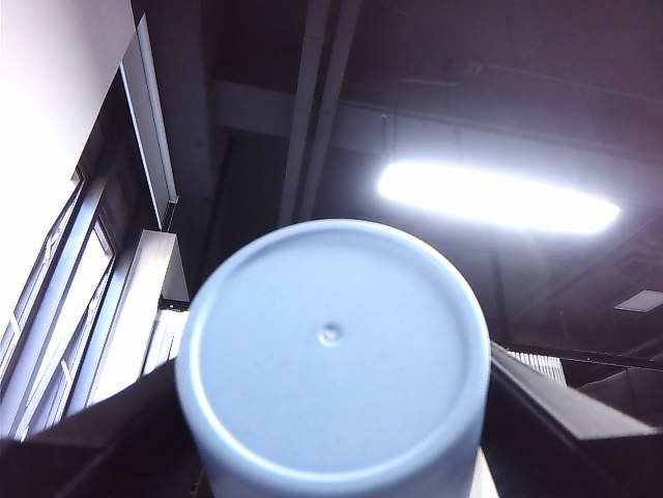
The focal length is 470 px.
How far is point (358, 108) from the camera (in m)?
2.581
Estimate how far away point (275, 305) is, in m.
0.103
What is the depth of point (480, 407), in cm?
8.8
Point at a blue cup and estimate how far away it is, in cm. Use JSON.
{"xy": [332, 354], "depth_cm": 9.6}
